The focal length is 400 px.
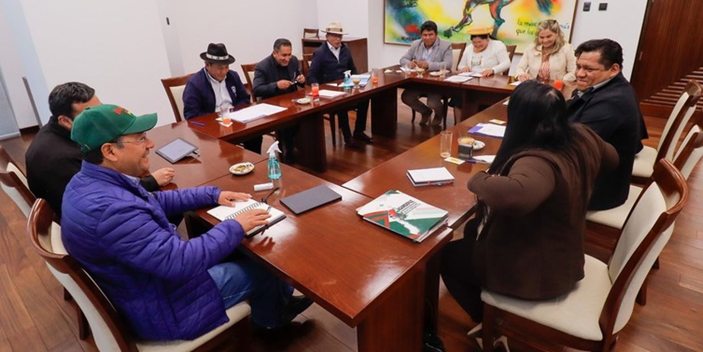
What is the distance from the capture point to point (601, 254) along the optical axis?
2.30 m

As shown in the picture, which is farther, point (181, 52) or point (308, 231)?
point (181, 52)

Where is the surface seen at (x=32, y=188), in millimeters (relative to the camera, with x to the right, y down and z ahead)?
(-1413, 57, 1760)

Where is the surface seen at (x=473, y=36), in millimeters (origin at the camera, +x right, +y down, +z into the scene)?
(1234, -1404, 4020)

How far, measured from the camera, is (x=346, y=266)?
47.5 inches

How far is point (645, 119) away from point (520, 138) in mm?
4421

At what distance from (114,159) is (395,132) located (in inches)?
133

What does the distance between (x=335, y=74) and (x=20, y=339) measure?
10.6ft

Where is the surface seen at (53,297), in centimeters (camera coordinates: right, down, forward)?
(-162, 66, 217)

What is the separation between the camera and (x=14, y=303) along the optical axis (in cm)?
213

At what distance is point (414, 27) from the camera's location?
20.4 feet

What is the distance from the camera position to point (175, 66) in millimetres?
5849

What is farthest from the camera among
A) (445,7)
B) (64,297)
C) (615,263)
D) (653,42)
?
(445,7)

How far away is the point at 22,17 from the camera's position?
3.44 m

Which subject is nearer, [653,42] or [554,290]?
[554,290]

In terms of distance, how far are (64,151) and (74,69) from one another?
2.54 metres

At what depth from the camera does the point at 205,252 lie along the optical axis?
1219mm

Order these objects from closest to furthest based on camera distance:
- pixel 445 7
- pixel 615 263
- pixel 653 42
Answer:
1. pixel 615 263
2. pixel 653 42
3. pixel 445 7

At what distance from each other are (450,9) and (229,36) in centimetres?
343

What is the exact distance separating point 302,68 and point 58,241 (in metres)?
4.12

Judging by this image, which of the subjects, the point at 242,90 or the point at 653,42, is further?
the point at 653,42

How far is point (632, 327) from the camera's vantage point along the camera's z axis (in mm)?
1819

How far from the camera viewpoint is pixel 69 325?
1.97 m
